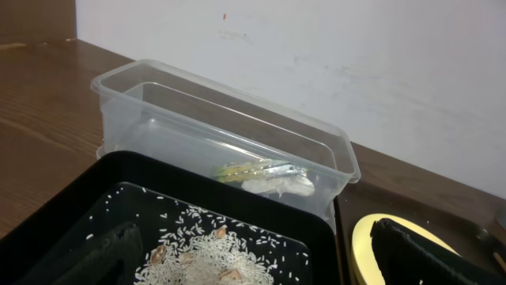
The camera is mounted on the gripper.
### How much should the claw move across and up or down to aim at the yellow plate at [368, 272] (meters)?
0.133m right, 0.195m down

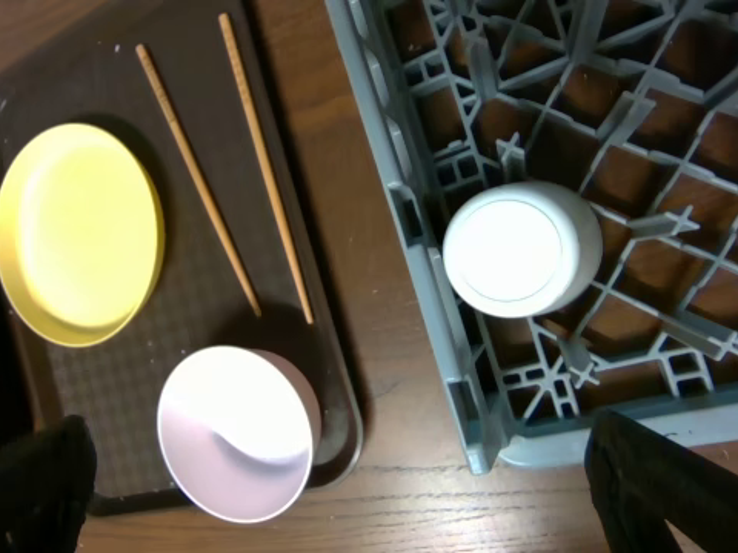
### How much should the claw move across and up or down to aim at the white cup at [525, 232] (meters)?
0.081m right, 0.000m up

